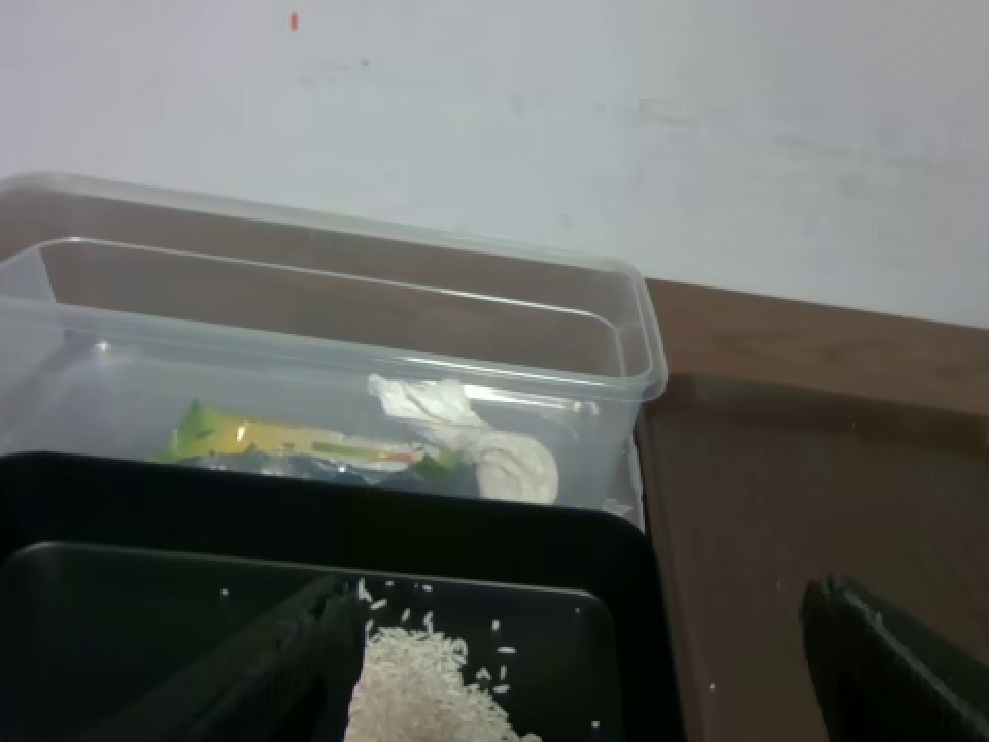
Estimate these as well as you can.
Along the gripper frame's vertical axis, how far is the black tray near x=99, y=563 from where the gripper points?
11.5cm down
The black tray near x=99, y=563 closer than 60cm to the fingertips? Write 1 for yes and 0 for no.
1
